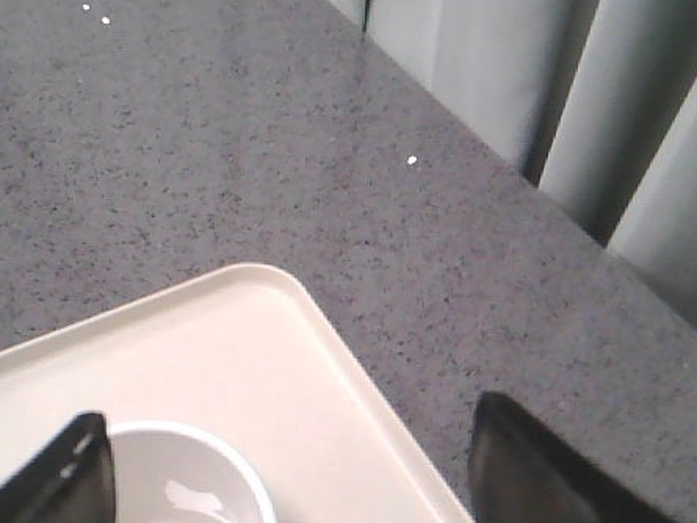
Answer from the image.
sideways offset of the large cream-white rectangular plate located at [232, 353] from fingertips (mm; use signs: + is right):
-33
gripper advance to level with the large cream-white rectangular plate located at [232, 353] (mm):
274
